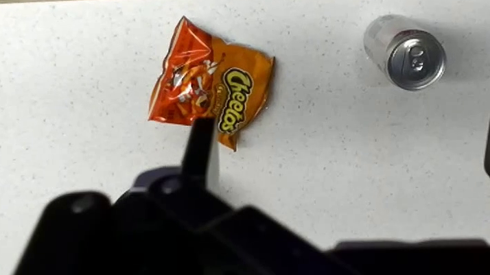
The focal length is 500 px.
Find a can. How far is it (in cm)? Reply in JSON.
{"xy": [405, 49], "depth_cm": 45.9}
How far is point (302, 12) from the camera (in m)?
0.550
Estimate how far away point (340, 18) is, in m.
0.553
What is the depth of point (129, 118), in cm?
57.6
